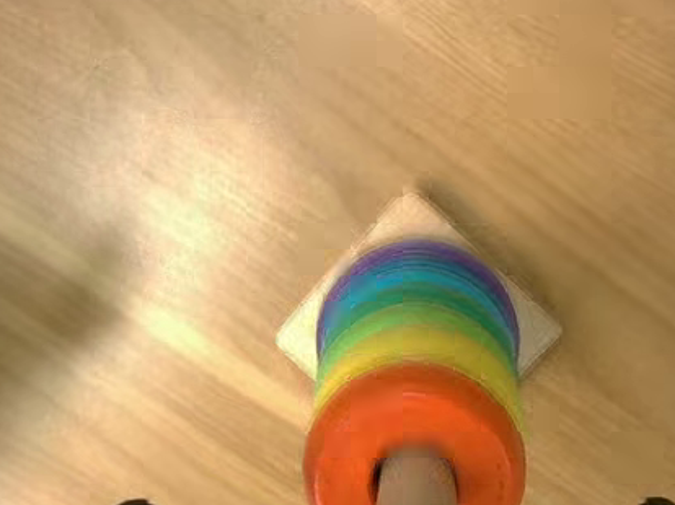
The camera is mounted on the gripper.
Question: For this image, determine the depth of the point at (514, 145). Report lengths in cm.
Answer: roughly 26.1 centimeters

Question: For this image, determine the depth of the point at (357, 316). Report lengths in cm.
Answer: roughly 17.3 centimeters

Question: For this image, determine the depth of the point at (33, 101). Report lengths in cm.
Answer: roughly 28.6 centimeters

Question: For this image, determine the depth of the point at (341, 264). Report lengths in cm.
Answer: roughly 26.1 centimeters

Question: For this image, determine the depth of the point at (193, 497). Report lengths in cm.
Answer: roughly 29.0 centimeters

